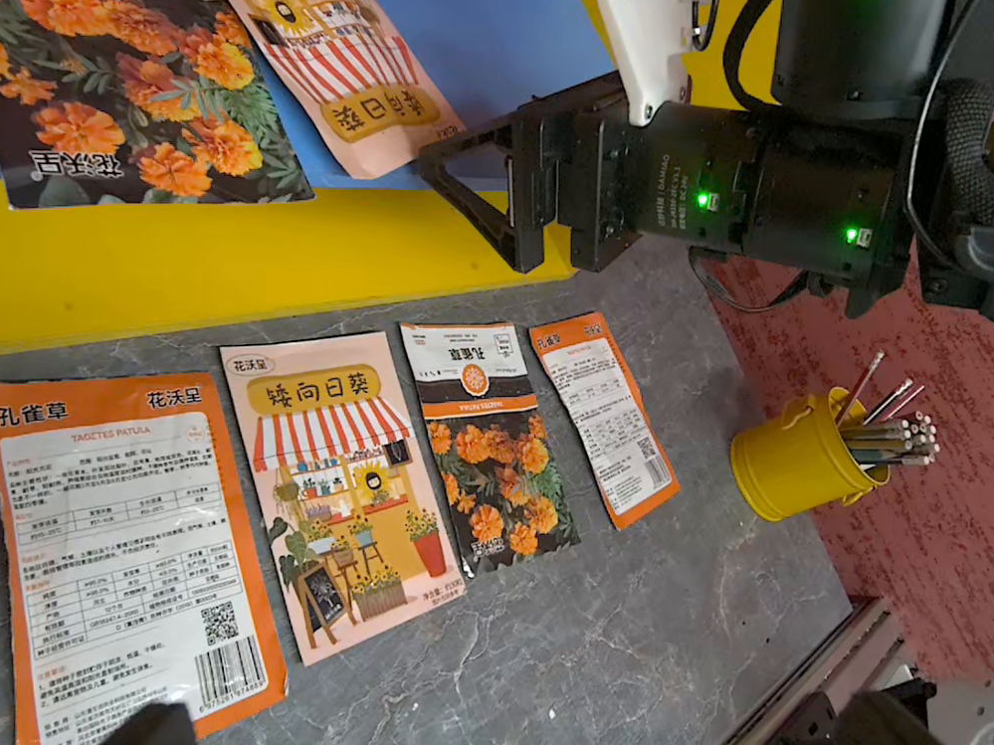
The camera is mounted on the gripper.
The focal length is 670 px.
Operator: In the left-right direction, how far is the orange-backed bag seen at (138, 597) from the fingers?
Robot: I'd say 17.4 cm to the left.
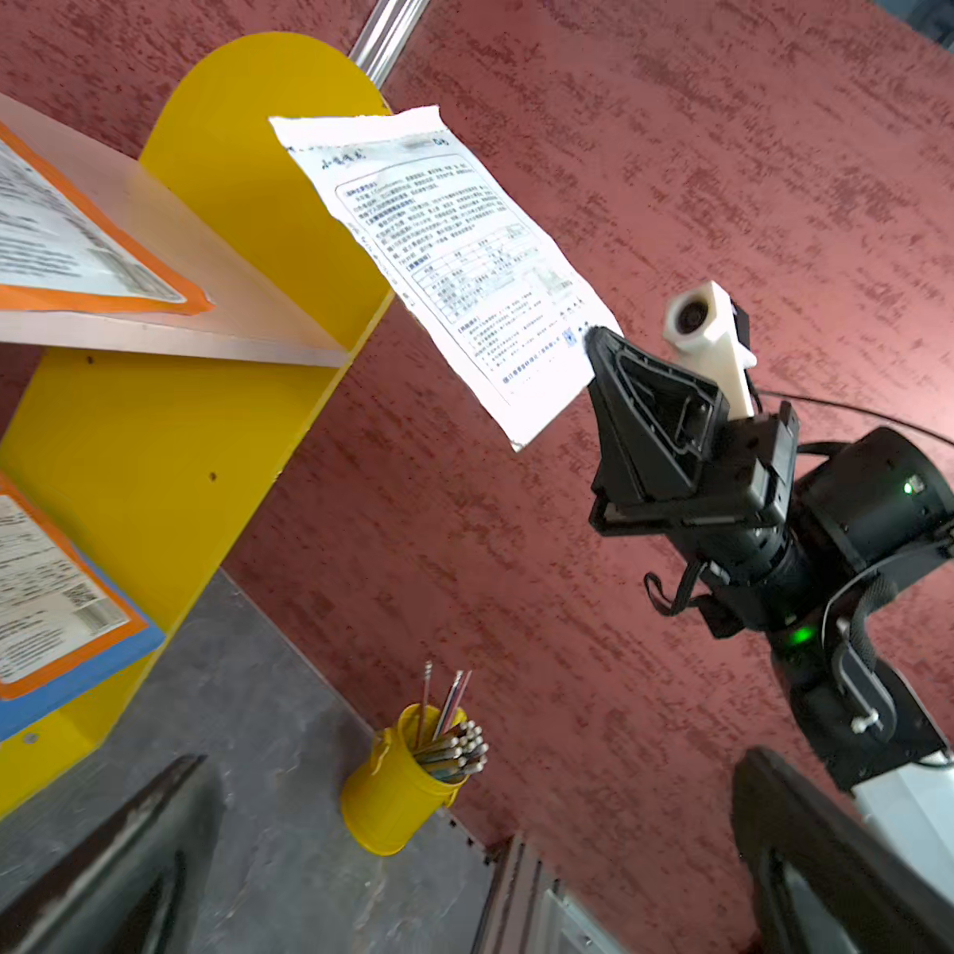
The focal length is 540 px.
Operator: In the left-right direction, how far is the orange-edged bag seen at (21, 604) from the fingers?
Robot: I'd say 30.9 cm to the left.
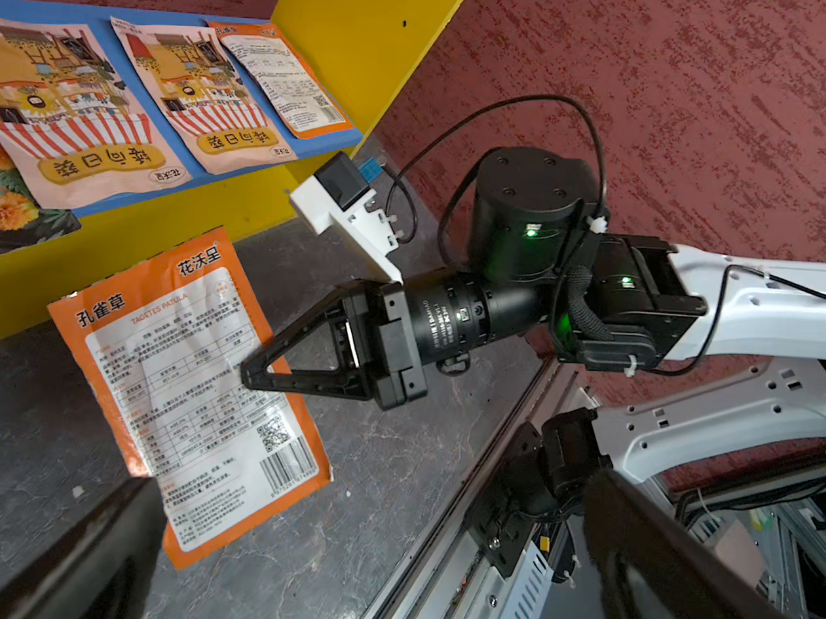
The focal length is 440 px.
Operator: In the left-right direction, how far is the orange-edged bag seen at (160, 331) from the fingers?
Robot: I'd say 13.0 cm to the left.
